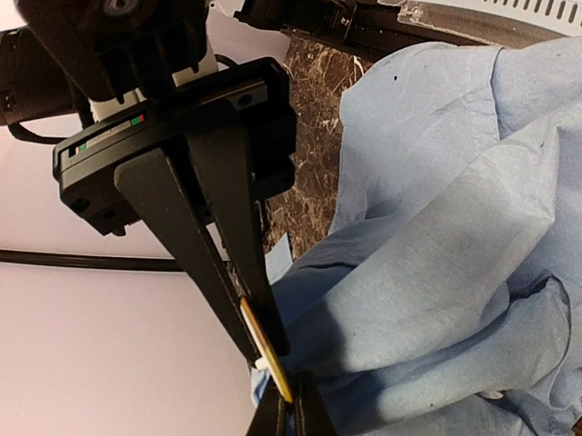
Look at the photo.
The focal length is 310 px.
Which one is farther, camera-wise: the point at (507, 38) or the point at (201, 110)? point at (507, 38)
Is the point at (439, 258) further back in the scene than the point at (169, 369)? nope
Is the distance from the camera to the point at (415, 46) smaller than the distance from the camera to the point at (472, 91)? nope
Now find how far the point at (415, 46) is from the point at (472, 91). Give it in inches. 4.3
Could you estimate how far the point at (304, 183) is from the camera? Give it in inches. 19.8
